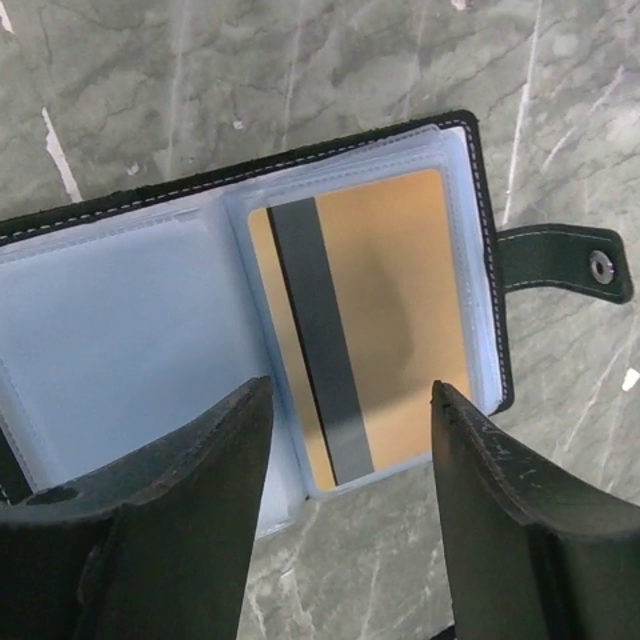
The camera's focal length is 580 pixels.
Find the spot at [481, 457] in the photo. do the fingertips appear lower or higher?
higher

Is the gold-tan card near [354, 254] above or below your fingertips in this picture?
above

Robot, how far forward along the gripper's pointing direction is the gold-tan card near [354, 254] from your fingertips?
3.1cm

